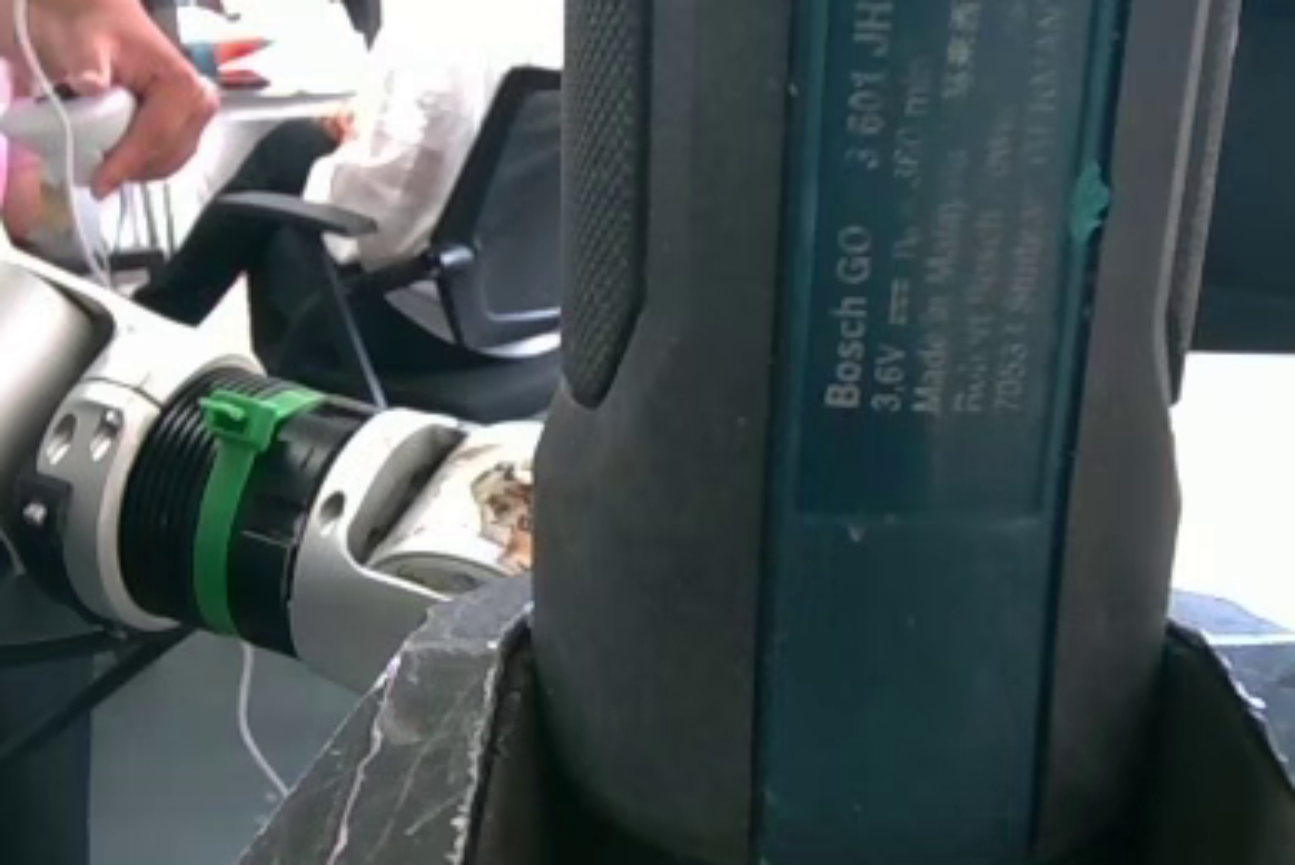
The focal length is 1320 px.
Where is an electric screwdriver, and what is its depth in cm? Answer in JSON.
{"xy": [886, 178], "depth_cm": 6.0}
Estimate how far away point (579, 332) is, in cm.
6.8
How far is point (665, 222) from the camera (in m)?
0.063
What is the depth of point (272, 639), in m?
0.271
